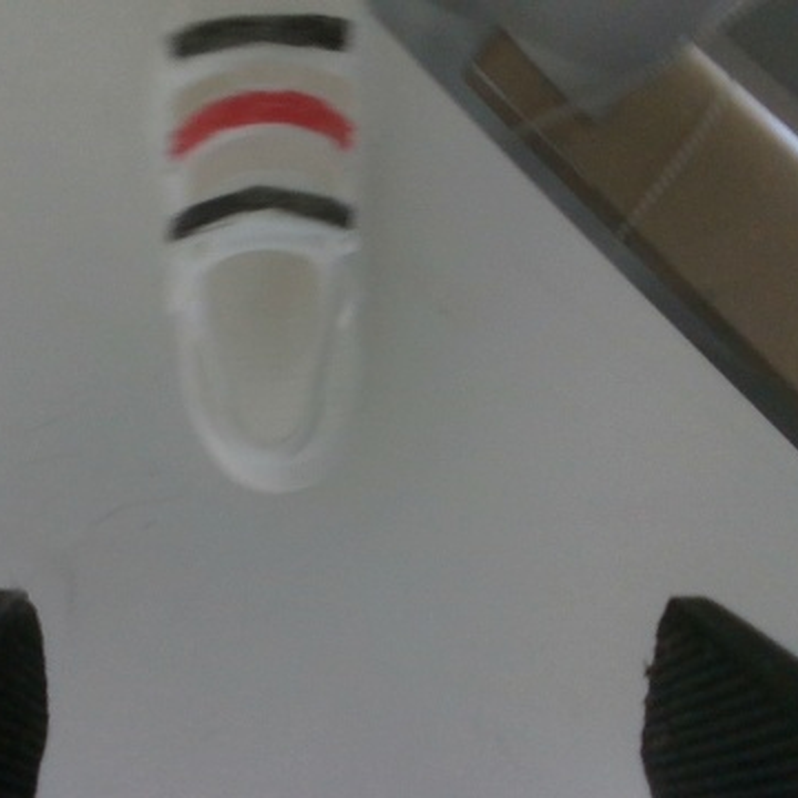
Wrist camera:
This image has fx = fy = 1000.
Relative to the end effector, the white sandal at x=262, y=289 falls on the left.
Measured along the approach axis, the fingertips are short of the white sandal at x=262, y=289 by 109 mm.
